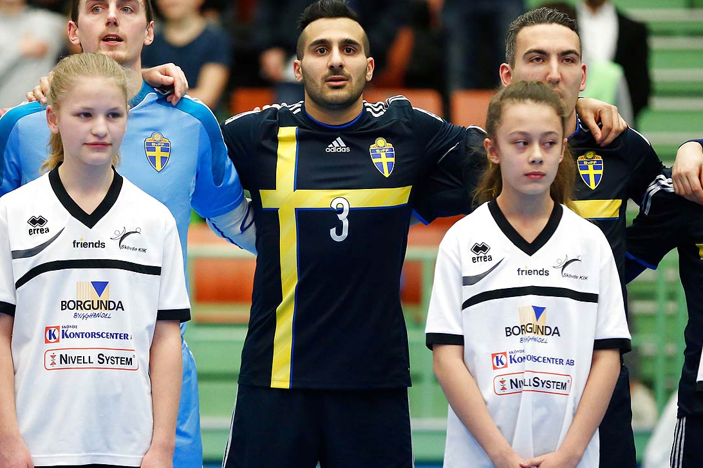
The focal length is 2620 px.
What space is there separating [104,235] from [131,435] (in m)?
0.54

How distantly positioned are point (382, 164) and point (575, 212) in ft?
3.48

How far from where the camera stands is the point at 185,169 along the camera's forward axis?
8469 mm

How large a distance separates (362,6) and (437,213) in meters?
9.47

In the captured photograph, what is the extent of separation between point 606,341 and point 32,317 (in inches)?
62.7

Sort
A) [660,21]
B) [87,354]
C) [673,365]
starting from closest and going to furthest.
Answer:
[87,354] → [673,365] → [660,21]

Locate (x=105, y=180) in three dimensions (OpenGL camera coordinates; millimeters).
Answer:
(-676, 146, -7184)

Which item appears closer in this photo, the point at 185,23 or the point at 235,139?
the point at 235,139

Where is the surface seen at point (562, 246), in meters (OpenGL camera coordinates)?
(0.59, -0.04, -7.31)

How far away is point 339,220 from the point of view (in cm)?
842

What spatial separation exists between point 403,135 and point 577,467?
5.99 ft

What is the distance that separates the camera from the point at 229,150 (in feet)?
29.1

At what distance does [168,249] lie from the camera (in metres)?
7.14

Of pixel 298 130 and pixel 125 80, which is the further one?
pixel 298 130

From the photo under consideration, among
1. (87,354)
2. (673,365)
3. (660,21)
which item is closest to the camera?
(87,354)

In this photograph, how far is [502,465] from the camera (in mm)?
6990

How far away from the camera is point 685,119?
2212 centimetres

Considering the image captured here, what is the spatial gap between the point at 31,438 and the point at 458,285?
51.4 inches

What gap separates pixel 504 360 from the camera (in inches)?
282

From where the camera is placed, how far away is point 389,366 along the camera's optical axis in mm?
8314

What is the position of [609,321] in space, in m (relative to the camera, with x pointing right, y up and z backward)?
(0.72, -0.24, -7.29)

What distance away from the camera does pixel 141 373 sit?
693cm

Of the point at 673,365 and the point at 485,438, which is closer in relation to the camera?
the point at 485,438
